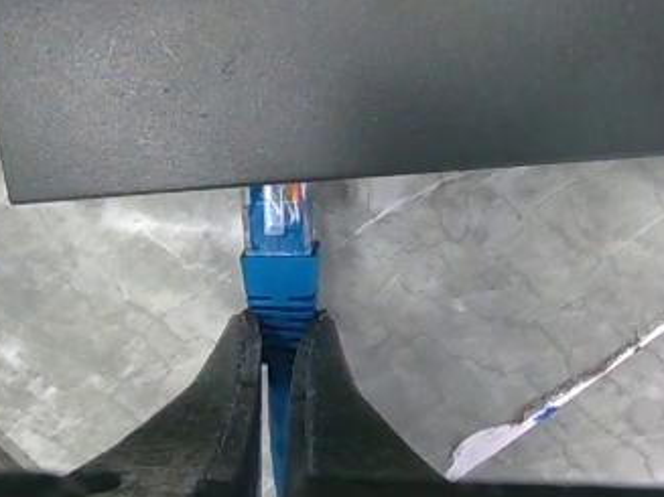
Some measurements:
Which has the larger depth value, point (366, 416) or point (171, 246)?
point (171, 246)

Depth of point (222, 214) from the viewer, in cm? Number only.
15

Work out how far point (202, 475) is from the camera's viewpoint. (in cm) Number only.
8

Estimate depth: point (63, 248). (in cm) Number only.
16

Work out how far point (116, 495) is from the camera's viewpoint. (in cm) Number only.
7

